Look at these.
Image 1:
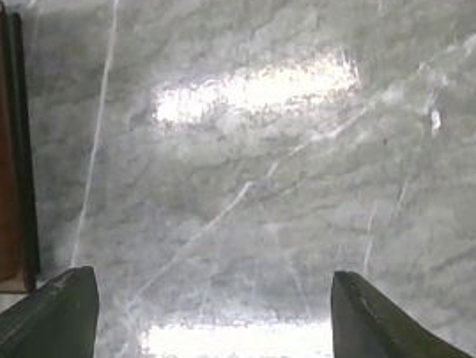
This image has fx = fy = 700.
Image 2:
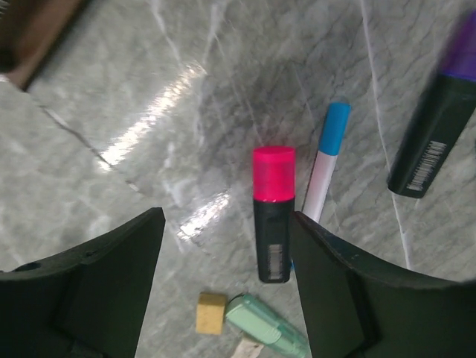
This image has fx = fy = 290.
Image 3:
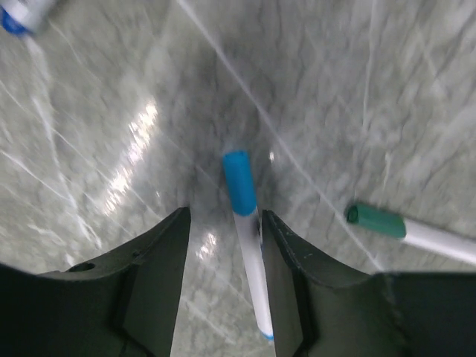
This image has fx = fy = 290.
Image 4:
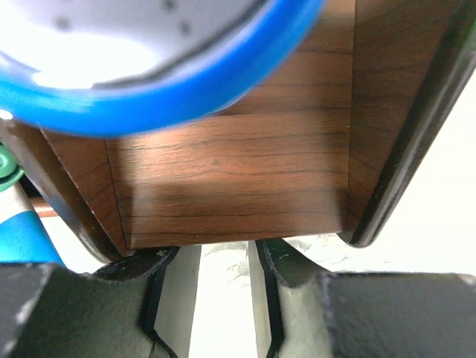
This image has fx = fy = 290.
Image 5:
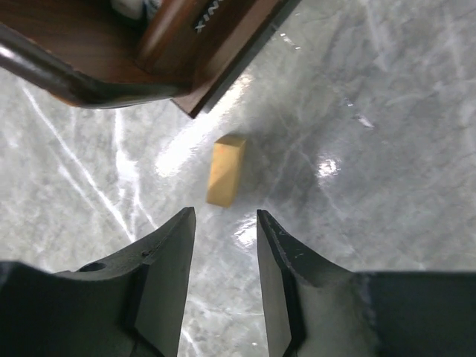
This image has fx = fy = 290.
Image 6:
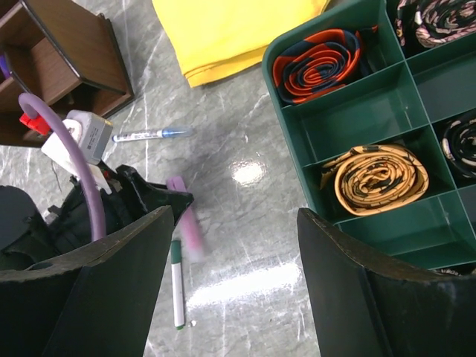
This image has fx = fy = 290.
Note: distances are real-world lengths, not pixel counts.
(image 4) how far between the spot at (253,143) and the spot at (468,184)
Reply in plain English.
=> The spot at (253,143) and the spot at (468,184) are 17.4 cm apart.
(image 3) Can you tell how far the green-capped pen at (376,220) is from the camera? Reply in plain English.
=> The z-distance from the camera to the green-capped pen at (376,220) is 15.4 cm.
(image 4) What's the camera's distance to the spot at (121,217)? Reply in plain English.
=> The z-distance from the camera to the spot at (121,217) is 8.5 cm.
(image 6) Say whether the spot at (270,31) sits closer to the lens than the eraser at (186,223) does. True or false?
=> true
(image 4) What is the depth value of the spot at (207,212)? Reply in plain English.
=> Measured from the camera, the spot at (207,212) is 8.7 cm away.
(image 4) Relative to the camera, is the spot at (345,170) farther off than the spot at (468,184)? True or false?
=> false
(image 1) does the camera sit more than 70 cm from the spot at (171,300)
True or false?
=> false
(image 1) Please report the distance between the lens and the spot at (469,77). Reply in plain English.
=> The depth of the spot at (469,77) is 26.7 cm.
